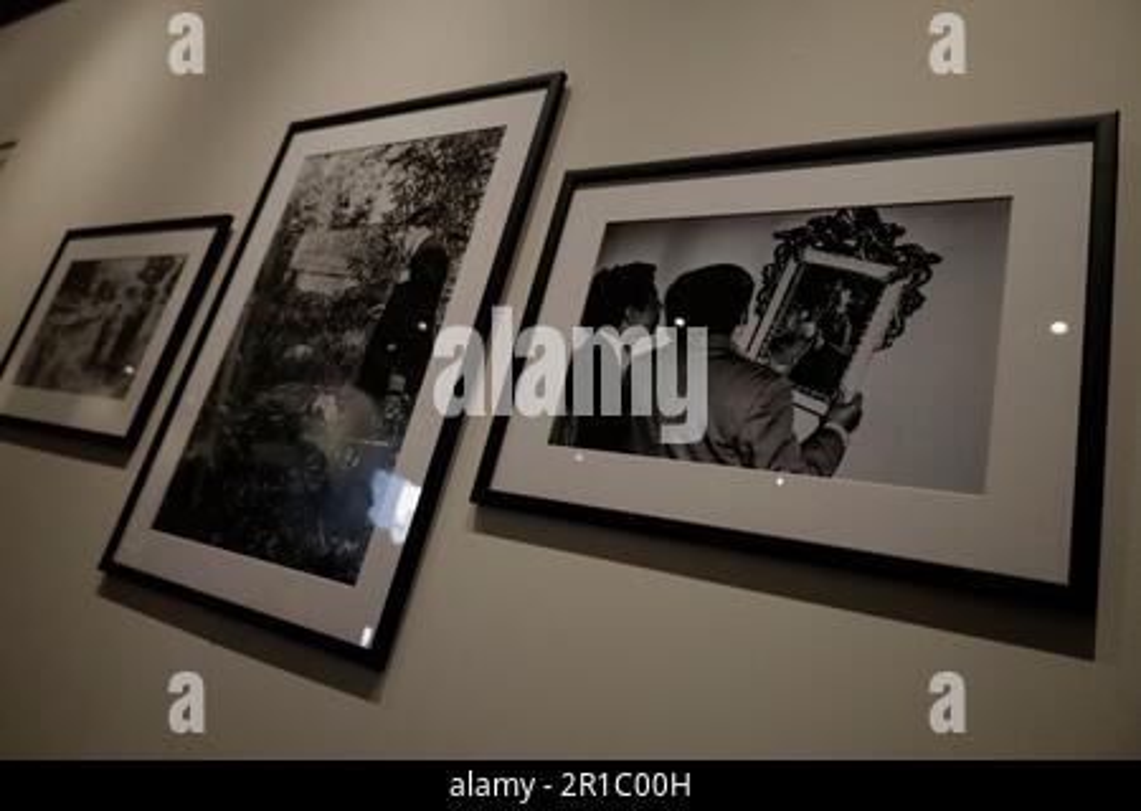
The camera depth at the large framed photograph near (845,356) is 1014 millimeters.
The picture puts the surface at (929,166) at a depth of 1043 millimeters.
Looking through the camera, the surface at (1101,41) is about 1015 millimeters away.
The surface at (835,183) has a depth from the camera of 1097 millimeters.
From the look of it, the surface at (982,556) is 875 millimeters from the camera.
